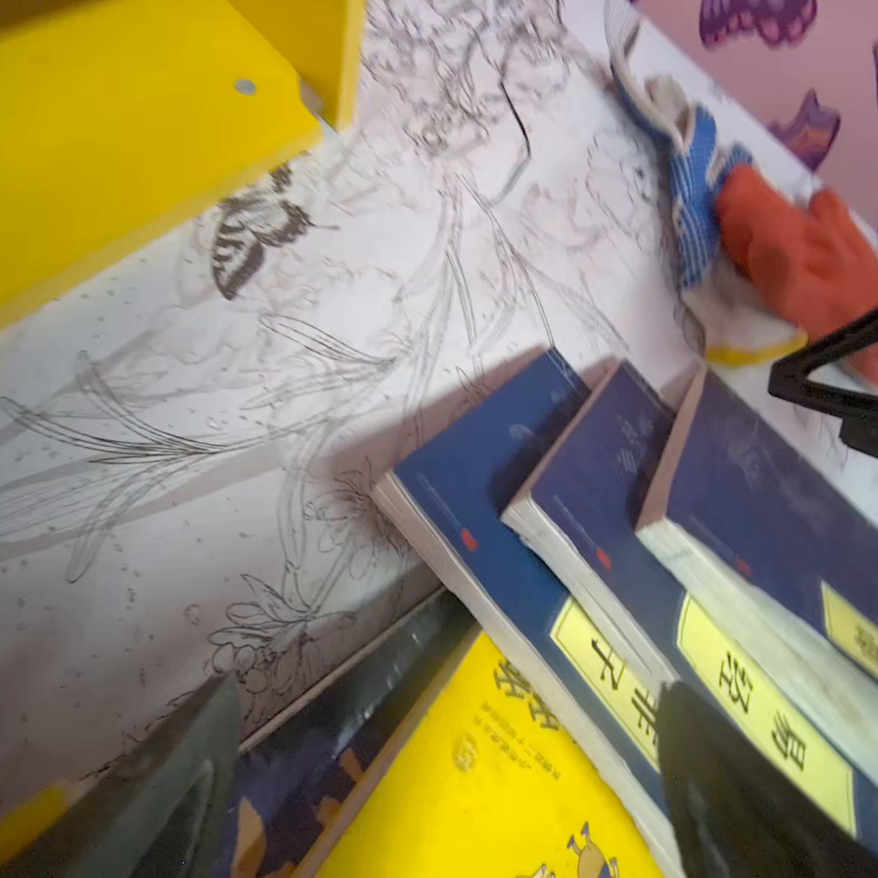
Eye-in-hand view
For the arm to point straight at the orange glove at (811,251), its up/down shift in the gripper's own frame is 0.045 meters up.
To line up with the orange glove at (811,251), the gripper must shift right.
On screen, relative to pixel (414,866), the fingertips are higher.
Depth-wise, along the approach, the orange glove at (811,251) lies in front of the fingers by 0.247 meters.
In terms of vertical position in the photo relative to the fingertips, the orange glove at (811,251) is further up.
